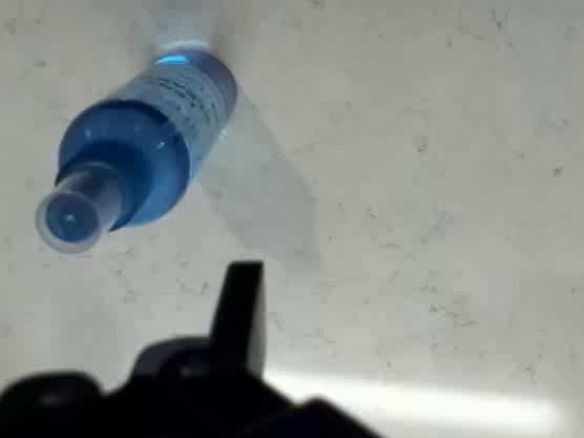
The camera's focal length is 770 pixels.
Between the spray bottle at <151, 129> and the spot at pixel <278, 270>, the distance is 0.194 meters.
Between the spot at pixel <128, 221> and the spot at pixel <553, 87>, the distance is 0.257 meters.
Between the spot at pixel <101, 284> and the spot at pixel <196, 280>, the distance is 0.055 meters.
